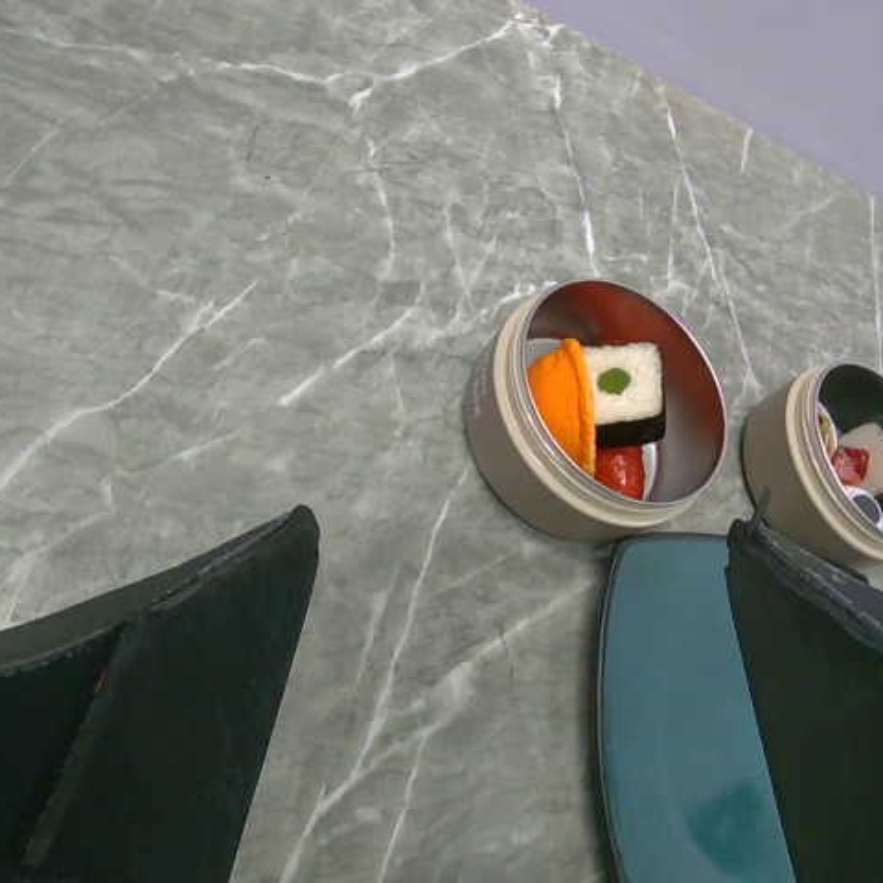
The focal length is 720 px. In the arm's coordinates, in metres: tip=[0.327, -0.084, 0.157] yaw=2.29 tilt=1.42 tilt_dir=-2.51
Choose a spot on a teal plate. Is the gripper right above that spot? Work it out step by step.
Teal plate: pixel (690, 810)
Going straight down, the gripper lands at: (326, 662)
Offset right in the image ≈ 0.152 m
Offset up in the image ≈ -0.043 m
Image right, in the arm's axes = (cos(yaw), sin(yaw)) = (cos(2.29), sin(2.29)) = (-0.659, 0.752)
Image up, in the arm's axes = (-sin(yaw), cos(yaw)) = (-0.752, -0.659)
Move = offset right × image right + offset up × image up = 0.152 × (-0.659, 0.752) + (-0.043) × (-0.752, -0.659) = (-0.068, 0.143) m
New position = tip + move = (0.327, -0.084) + (-0.068, 0.143) = (0.259, 0.059) m
Distance to move = √((-0.068)² + 0.143²) = 0.158 m
Lined up (within 0.02 m)? 0.158 ≥ 0.02, so no
